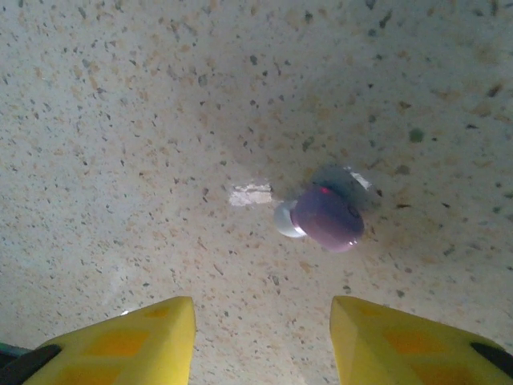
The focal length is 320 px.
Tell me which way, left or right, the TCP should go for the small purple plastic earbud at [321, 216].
right
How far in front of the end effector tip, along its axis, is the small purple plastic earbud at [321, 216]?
around 0.9 centimetres
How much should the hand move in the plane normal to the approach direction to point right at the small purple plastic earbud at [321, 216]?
right: 1.7 centimetres, then up: 2.8 centimetres
